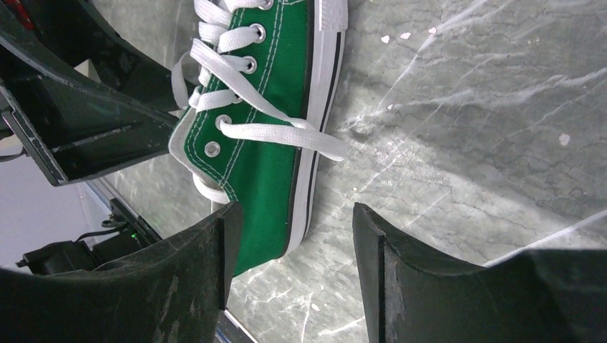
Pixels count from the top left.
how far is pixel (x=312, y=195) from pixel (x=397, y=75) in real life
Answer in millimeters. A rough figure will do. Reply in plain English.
The 3D distance between pixel (x=397, y=75) and pixel (x=312, y=195) comes to 102mm.
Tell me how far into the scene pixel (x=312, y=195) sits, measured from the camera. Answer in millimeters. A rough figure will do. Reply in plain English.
Relative to the camera, pixel (x=312, y=195) sits at a depth of 225mm.
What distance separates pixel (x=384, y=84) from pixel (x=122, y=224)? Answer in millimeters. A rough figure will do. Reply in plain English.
The segment joining pixel (x=384, y=84) and pixel (x=122, y=224) has a length of 515mm.
